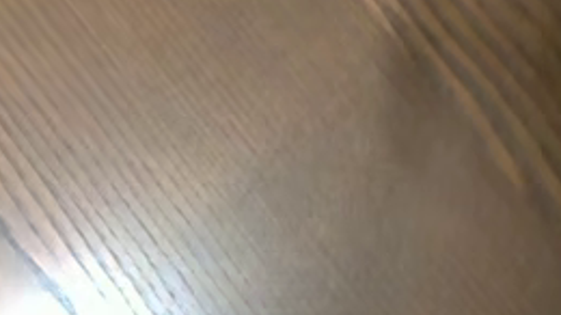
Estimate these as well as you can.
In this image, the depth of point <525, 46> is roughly 32 cm.
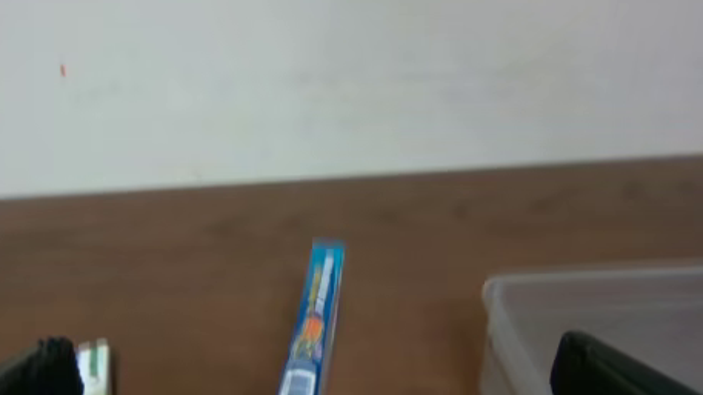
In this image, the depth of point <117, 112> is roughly 57 cm.
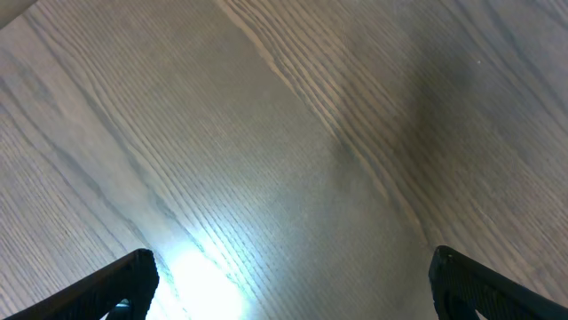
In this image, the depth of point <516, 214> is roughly 31 cm.
